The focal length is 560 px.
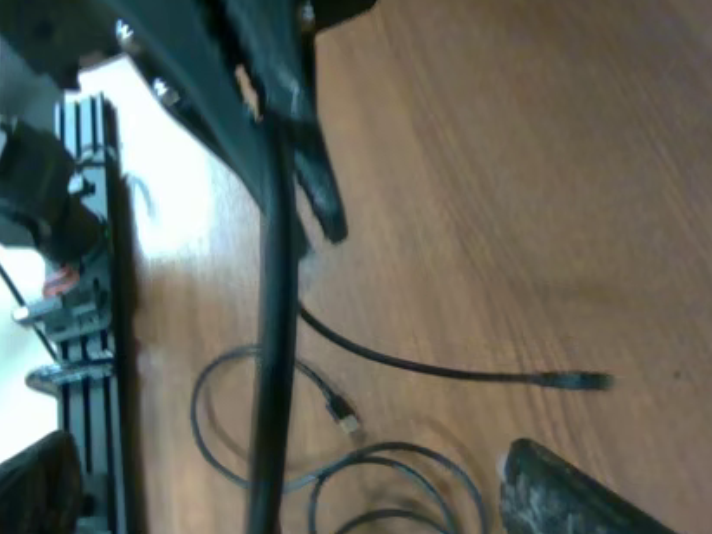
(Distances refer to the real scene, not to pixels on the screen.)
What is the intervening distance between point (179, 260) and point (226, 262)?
0.050m

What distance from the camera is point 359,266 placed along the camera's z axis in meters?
0.510

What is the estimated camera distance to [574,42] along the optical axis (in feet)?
1.899

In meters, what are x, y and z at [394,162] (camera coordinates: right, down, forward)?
(0.035, -0.102, 0.551)

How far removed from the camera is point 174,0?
0.100 meters

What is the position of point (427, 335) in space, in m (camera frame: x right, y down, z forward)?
(0.058, 0.057, 0.477)

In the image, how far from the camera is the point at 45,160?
1.401ft

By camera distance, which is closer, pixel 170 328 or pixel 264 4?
pixel 264 4

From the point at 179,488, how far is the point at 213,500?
0.032 meters

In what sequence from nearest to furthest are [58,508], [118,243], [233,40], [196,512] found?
[58,508], [233,40], [196,512], [118,243]

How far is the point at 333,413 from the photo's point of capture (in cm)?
45.9

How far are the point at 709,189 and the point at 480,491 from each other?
313 mm

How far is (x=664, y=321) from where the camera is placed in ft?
1.501

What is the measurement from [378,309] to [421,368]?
63 mm

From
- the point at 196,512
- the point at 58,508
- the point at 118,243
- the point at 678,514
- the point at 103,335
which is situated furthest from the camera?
the point at 118,243

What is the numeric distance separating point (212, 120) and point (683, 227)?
482 millimetres

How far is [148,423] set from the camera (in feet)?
1.561

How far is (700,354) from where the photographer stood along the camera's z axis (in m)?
0.445

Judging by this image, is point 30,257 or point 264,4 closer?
point 264,4

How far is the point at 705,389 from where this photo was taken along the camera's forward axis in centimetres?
43.4

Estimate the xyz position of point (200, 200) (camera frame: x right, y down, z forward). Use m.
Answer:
(-0.161, -0.069, 0.565)

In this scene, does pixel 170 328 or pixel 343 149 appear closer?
pixel 170 328

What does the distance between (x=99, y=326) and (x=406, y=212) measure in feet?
0.979
